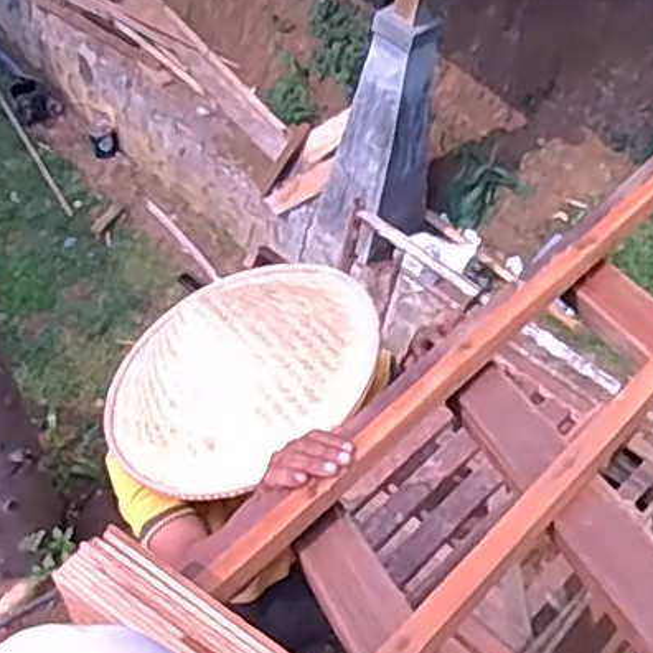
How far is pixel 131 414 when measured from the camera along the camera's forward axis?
4.529 feet

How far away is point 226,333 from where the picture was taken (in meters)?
1.277

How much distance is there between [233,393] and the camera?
4.190 feet

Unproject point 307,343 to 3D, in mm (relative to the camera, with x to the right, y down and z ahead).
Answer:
(-28, 26, 1299)

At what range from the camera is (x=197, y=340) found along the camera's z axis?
1.290 metres

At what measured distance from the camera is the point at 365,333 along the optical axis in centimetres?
136.2

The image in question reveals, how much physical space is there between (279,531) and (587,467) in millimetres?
309

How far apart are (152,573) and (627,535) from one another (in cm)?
43.0

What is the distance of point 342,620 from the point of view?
0.865 m

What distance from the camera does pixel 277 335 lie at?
1288mm

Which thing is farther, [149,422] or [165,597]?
[149,422]

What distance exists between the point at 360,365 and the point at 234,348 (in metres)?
0.181

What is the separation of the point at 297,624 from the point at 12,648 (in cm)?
149.8

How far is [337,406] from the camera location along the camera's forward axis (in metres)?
1.276

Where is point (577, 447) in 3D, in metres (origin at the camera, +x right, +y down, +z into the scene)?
(0.249, 0.122, 0.946)

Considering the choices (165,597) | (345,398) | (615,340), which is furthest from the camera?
(345,398)

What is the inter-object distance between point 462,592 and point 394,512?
159.6 cm

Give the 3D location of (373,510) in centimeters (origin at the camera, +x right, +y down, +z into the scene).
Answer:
(11.9, 48.0, 240.8)

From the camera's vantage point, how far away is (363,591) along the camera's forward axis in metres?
0.888

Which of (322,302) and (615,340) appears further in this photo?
(322,302)

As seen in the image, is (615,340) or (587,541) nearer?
(587,541)

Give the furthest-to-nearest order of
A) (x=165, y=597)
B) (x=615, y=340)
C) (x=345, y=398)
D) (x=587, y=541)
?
1. (x=345, y=398)
2. (x=615, y=340)
3. (x=587, y=541)
4. (x=165, y=597)

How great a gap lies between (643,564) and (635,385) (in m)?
0.240
